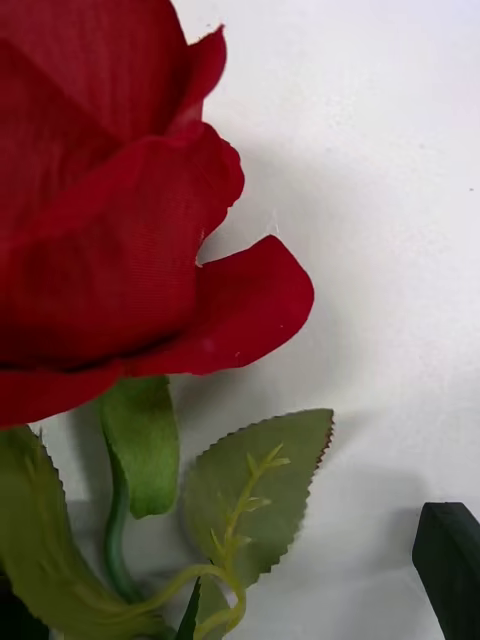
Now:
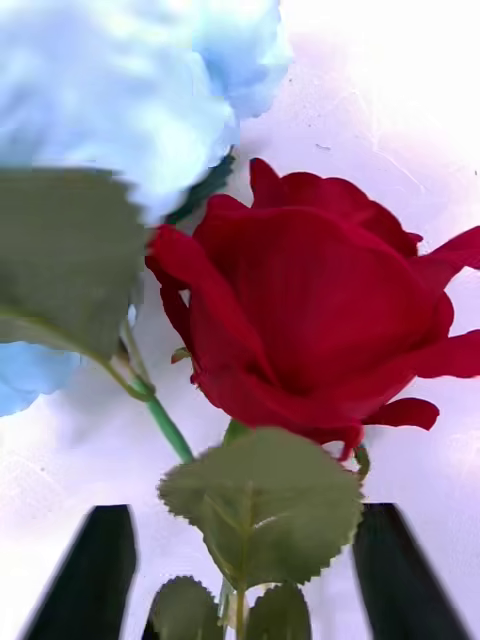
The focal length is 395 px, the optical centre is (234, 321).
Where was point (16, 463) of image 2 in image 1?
out of view
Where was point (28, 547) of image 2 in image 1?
out of view
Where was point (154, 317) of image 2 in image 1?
out of view
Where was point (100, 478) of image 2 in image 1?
out of view
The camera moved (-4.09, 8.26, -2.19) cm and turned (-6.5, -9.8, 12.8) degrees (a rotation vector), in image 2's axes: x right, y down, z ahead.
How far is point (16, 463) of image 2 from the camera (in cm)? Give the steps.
Match in image 1: out of view, so can't triangulate
Estimated depth ≈ 16.9 cm
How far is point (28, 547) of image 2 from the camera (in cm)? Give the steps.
Match in image 1: out of view, so can't triangulate
Estimated depth ≈ 17.2 cm
